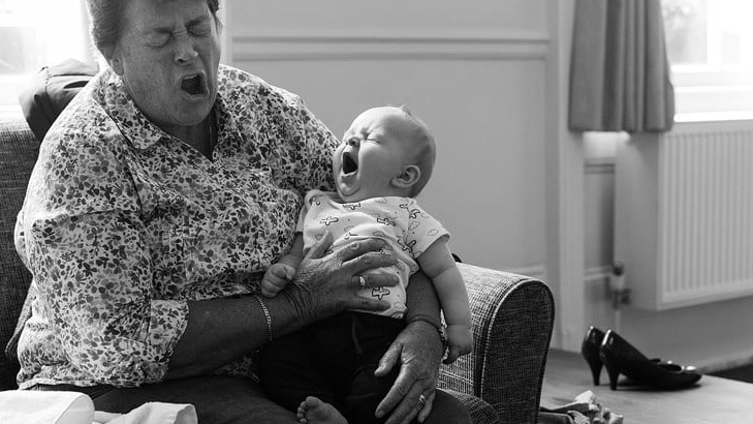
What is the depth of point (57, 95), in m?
2.45
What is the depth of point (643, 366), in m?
3.09
